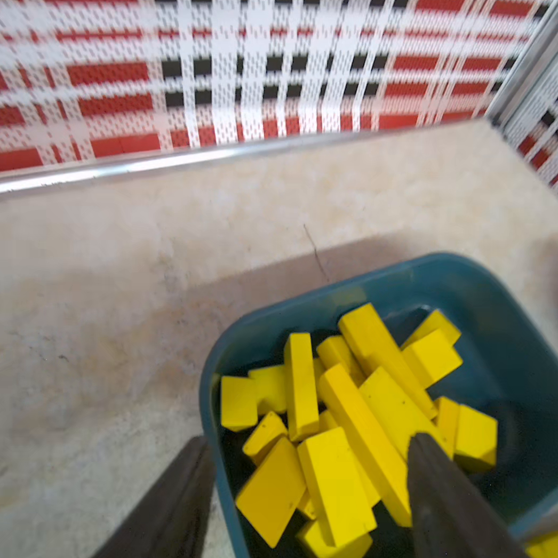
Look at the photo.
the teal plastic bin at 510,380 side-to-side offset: 7 inches right
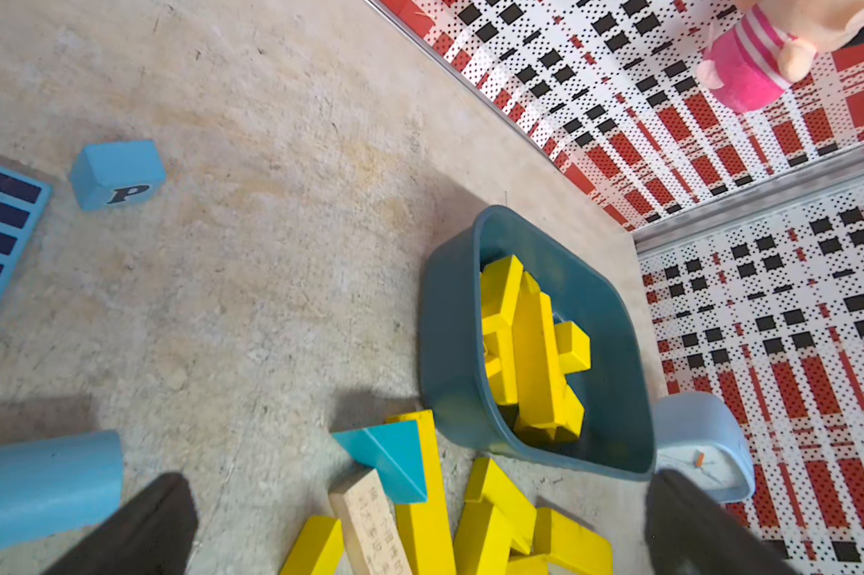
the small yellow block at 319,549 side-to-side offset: 2 inches left
